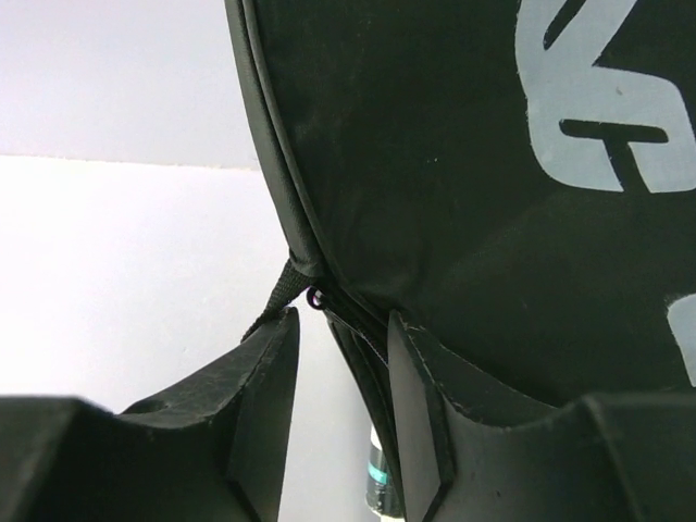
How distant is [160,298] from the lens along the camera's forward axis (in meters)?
0.75

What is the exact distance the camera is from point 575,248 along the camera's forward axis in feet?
0.62

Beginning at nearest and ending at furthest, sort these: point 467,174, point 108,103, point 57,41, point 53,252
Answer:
point 467,174, point 57,41, point 108,103, point 53,252

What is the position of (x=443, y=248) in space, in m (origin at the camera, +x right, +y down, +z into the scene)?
(0.035, -0.005, 0.175)

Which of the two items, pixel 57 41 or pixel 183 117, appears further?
pixel 183 117

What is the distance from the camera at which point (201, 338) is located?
2.446 ft

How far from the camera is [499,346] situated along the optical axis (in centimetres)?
17.8

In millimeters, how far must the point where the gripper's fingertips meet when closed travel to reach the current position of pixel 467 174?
77

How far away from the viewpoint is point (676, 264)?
0.658 feet

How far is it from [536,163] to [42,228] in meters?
0.78

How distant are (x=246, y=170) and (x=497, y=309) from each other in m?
0.71

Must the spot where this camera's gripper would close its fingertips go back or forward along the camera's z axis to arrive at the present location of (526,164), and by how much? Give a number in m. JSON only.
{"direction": "forward", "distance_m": 0.040}

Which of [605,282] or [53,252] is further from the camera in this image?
[53,252]

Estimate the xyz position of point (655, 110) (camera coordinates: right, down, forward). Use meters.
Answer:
(0.134, -0.066, 0.203)

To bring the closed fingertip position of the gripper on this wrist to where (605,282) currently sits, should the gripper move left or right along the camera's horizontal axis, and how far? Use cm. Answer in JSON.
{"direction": "right", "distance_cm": 10.7}

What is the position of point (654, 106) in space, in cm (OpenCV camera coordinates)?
(13.4, -6.8, 20.3)

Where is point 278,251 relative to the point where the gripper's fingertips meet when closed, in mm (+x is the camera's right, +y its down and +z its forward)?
(-115, -34, 651)

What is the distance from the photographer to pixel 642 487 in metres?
0.03

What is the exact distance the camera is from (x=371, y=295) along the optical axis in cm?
15.6

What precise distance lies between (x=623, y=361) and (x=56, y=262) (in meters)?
0.79

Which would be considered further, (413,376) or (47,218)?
(47,218)

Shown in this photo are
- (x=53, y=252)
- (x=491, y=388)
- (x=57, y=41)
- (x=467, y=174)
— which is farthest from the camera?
(x=53, y=252)

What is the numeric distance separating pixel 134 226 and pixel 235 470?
2.555ft

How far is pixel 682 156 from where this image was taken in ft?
0.67

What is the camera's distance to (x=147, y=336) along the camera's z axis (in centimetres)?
73.2

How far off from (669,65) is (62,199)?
32.18 inches
